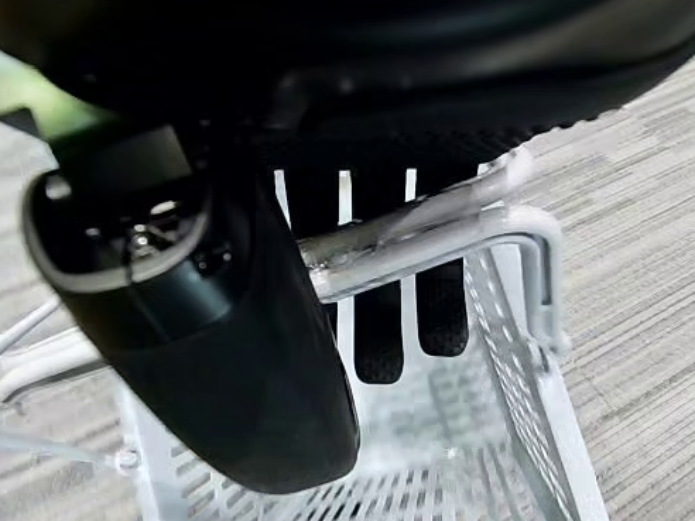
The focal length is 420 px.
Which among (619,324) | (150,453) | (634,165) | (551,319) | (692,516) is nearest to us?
(551,319)

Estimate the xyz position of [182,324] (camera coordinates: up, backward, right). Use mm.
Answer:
(-8, -52, -20)

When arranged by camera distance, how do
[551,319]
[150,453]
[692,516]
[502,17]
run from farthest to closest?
[692,516] → [150,453] → [551,319] → [502,17]

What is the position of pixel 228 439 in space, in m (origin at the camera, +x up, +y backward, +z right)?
(-0.029, -0.067, -0.019)

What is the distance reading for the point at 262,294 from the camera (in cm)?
5.8

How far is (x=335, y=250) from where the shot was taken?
0.349ft

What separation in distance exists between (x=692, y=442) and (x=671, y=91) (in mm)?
805

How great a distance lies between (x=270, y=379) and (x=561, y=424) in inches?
7.88

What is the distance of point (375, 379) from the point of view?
5.29 inches

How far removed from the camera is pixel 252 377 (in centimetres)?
6.1

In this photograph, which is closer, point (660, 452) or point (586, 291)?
point (660, 452)

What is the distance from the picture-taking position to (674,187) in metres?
0.842

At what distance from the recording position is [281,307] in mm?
61

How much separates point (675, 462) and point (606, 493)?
0.112 m

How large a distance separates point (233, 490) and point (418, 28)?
34.0cm

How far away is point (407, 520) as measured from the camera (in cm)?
28.4

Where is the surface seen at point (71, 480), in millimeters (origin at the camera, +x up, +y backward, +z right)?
(-293, -539, -367)

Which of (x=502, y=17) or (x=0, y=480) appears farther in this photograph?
(x=0, y=480)

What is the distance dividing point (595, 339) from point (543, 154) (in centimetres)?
39.9

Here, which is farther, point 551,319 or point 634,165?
point 634,165

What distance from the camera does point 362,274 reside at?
0.105 meters

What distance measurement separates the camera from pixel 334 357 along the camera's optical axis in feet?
0.254

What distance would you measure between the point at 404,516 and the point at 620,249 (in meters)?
0.671
